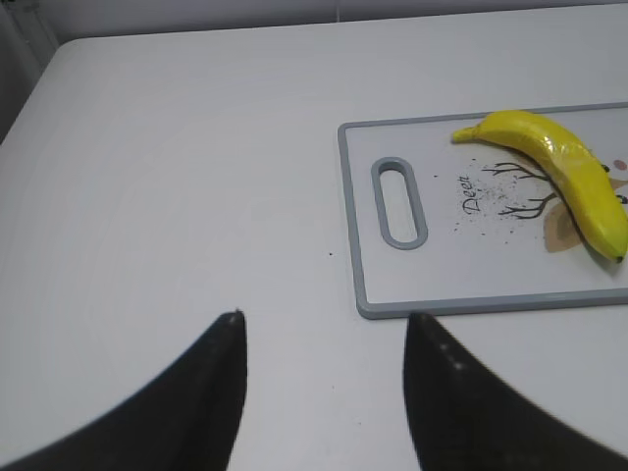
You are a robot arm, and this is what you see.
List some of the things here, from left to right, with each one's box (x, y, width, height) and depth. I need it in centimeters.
- gray cutting board: [339, 103, 289, 216]; 41.5 cm
- yellow banana: [452, 111, 176, 151]; 40.9 cm

